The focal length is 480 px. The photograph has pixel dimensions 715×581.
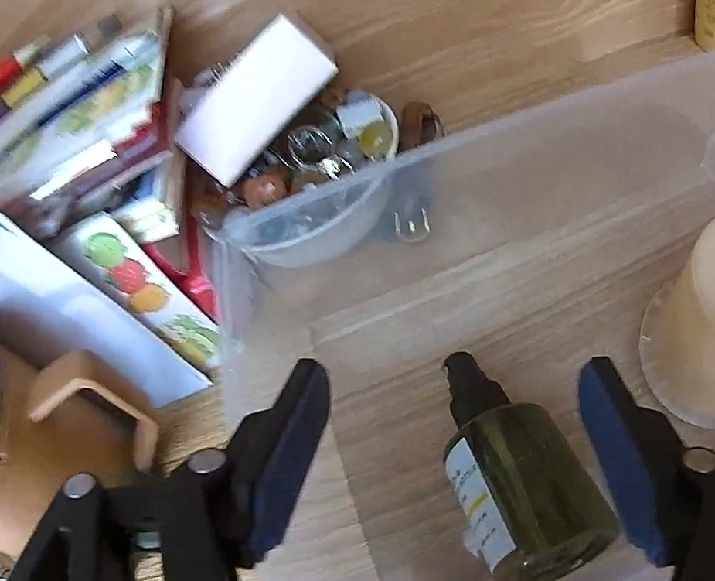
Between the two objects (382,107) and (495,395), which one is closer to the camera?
(495,395)

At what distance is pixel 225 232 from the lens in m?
0.179

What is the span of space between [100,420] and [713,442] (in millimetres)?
255

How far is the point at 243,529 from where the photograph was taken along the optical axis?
0.240 ft

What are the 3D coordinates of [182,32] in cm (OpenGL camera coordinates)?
(-9.8, 12.9, -21.0)

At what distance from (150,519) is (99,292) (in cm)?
11.4

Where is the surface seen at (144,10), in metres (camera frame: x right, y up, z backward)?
(-0.116, 0.134, -0.194)

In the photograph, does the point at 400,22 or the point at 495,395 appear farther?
the point at 400,22

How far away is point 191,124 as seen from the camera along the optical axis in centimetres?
18.3

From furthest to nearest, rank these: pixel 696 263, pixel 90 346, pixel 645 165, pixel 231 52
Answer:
pixel 231 52 > pixel 645 165 > pixel 90 346 > pixel 696 263

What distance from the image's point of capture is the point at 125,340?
7.30 inches

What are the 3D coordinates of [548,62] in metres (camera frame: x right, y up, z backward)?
(0.127, 0.157, -0.280)

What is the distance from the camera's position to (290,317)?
0.753 ft

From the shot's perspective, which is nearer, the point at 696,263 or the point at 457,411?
the point at 696,263

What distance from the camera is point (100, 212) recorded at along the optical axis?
0.517ft

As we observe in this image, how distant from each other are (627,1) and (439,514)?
347 mm

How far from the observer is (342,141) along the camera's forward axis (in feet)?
0.697

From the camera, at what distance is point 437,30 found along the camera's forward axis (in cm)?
24.8

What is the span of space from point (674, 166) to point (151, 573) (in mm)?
346

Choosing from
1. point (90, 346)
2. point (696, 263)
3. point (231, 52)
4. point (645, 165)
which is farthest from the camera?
point (231, 52)

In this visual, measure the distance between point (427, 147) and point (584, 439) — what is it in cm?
13.0

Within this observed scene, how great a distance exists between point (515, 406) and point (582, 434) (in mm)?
50

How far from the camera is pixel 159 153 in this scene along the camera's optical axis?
0.520 ft
